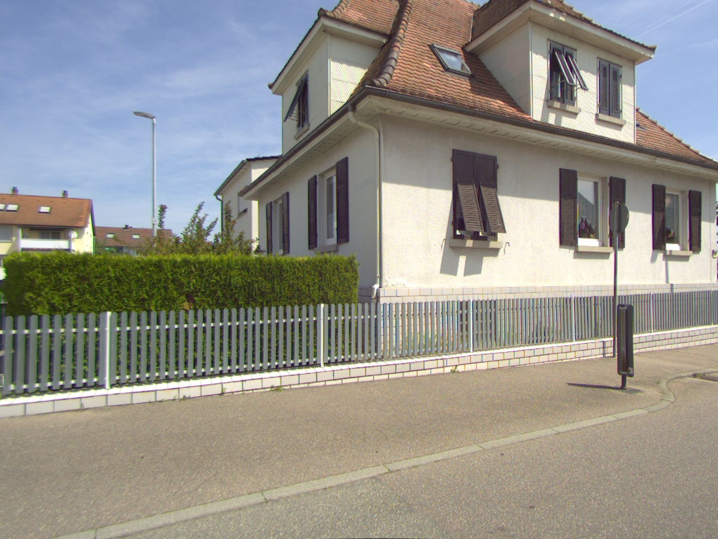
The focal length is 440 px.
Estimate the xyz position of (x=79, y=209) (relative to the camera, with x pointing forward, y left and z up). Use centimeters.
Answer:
(5220, 3167, 661)

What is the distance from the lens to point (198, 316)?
5.95m

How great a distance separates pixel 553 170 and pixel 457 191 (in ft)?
9.40

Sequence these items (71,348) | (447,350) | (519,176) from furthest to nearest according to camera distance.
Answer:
(519,176)
(447,350)
(71,348)

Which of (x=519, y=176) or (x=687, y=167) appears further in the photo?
(x=687, y=167)

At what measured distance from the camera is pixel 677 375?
6904 mm

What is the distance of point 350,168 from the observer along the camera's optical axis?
344 inches

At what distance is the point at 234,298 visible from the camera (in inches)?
243

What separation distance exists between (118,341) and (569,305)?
25.2ft

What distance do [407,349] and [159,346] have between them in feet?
11.5

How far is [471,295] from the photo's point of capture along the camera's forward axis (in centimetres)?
853

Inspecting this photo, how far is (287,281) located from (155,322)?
175 cm

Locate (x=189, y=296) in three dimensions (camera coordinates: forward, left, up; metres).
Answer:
(6.00, 2.24, -0.35)

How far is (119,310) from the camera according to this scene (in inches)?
220

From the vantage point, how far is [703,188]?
12.6 m

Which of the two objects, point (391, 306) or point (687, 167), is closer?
point (391, 306)

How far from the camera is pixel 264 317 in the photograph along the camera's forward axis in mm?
6038

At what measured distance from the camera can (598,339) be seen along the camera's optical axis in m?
8.72

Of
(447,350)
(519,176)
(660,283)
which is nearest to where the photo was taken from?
(447,350)

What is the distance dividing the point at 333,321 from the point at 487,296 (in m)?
2.87

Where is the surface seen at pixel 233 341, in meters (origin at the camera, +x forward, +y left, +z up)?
(6.20, 1.72, -0.95)

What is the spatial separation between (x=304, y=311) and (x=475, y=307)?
292cm

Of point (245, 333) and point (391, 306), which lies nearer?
point (245, 333)
